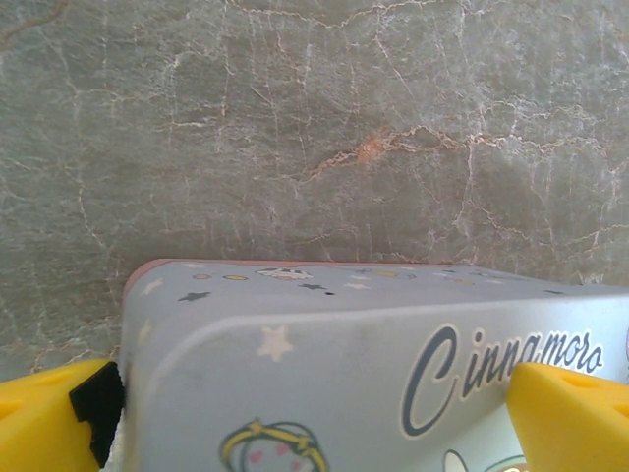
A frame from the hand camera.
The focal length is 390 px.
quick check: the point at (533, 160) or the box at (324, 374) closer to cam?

the box at (324, 374)

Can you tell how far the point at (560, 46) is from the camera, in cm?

about 21.9 centimeters

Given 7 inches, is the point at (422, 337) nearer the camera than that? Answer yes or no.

yes

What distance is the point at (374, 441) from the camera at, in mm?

about 73 millimeters

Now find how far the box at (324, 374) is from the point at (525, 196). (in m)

about 0.196 meters

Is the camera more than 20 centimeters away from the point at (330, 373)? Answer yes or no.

no

